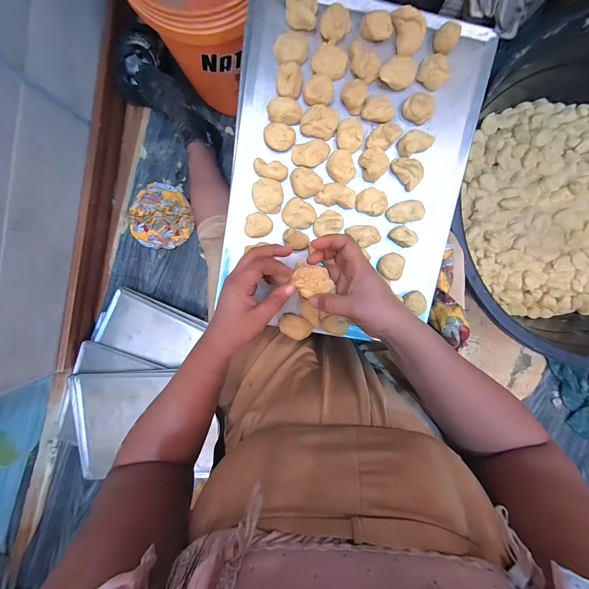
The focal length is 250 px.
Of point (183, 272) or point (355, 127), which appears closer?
point (355, 127)

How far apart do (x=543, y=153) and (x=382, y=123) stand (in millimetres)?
598

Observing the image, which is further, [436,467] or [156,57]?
[156,57]

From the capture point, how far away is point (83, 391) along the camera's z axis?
2.426 feet

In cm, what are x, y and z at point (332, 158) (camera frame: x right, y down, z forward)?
(5.3, -19.2, 34.8)

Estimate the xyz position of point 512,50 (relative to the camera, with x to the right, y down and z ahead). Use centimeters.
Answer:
(42.0, -47.1, 47.7)

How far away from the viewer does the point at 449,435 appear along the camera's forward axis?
31.0cm

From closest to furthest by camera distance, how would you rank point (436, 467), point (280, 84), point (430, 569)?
1. point (430, 569)
2. point (436, 467)
3. point (280, 84)

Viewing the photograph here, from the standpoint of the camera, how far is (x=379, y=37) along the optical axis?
32.5cm

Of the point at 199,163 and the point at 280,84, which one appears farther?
the point at 199,163

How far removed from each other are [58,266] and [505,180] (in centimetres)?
120.7

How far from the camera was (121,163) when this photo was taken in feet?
2.371

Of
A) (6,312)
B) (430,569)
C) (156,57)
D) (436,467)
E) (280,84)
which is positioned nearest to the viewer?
(430,569)

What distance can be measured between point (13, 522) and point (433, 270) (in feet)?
5.144

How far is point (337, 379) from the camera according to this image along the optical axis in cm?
35.2

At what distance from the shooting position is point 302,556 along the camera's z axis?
169 mm

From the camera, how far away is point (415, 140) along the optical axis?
344mm

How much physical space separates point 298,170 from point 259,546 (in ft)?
1.274

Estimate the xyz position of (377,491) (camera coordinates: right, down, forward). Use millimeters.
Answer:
(68, 162, 204)

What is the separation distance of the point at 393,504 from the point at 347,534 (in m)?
0.043

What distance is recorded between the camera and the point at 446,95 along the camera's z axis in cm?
35.1

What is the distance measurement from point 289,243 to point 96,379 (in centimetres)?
77.8

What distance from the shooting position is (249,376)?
419mm
